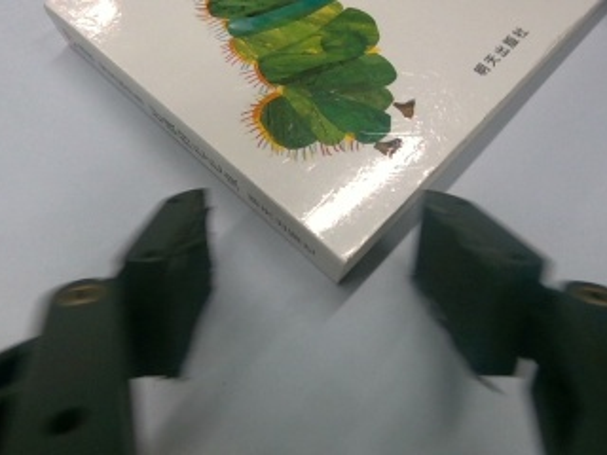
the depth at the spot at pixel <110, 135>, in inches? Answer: Looks like 5.0 inches.
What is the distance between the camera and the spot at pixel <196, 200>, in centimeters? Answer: The spot at pixel <196, 200> sits about 9.0 centimeters away.
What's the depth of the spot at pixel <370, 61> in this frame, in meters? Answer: Roughly 0.117 meters from the viewpoint.
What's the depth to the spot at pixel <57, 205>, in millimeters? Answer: 118 millimeters or so.
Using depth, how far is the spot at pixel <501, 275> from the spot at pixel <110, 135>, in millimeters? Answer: 117 millimeters
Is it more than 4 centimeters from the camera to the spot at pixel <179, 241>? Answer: yep
